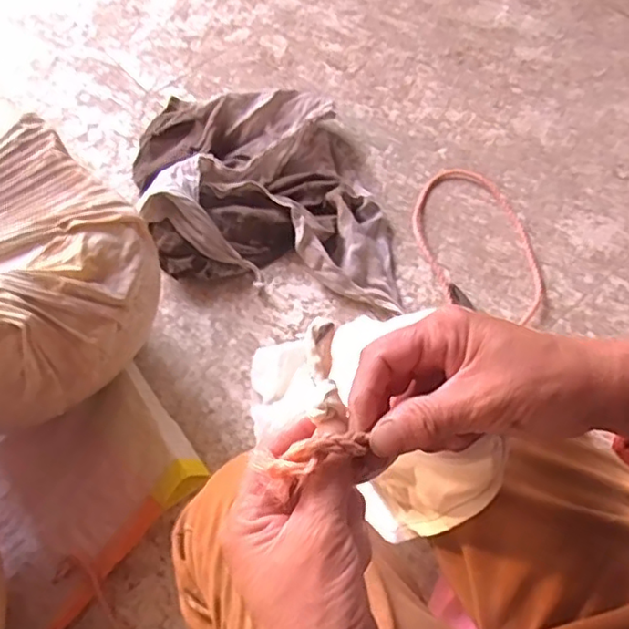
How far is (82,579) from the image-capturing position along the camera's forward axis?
2.465 feet

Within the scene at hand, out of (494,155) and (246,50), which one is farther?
(246,50)

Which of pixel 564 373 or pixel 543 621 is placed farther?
pixel 543 621

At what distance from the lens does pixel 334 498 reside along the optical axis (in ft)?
0.872

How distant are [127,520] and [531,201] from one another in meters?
0.770

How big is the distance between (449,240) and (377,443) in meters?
0.736

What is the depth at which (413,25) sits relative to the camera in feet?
4.019

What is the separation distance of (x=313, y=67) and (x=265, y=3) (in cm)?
23.7

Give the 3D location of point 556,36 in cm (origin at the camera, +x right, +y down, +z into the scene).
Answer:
(47.0, -54.1, 119.2)

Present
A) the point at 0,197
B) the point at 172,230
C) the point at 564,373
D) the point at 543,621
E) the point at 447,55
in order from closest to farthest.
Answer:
1. the point at 564,373
2. the point at 543,621
3. the point at 0,197
4. the point at 172,230
5. the point at 447,55

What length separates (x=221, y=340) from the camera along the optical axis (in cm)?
90.5

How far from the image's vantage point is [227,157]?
1078 millimetres

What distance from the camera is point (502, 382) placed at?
0.270 m

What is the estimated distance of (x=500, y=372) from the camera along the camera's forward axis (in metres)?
0.273

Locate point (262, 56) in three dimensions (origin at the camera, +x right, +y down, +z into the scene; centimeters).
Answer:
(-10.4, -51.4, 122.0)

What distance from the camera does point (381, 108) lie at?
112.1 cm

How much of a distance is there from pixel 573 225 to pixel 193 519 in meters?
0.751

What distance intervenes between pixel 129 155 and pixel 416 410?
982 millimetres

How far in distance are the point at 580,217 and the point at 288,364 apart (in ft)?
1.724

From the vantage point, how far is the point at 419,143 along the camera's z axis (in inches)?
42.08

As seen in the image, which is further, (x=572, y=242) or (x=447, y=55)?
(x=447, y=55)

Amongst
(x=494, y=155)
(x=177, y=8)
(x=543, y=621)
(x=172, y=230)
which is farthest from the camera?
(x=177, y=8)

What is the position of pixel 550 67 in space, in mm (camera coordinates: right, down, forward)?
(439, -461, 1143)
